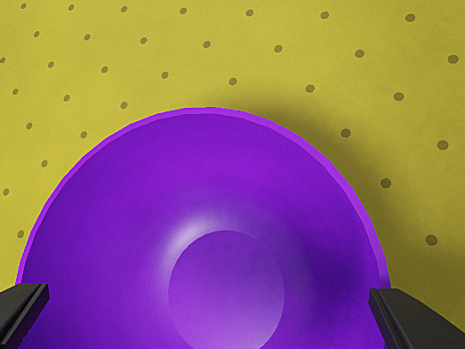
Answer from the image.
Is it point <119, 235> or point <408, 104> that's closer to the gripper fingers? point <119, 235>
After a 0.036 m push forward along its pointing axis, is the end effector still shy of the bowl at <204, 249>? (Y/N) Y
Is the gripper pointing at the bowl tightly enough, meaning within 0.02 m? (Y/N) N
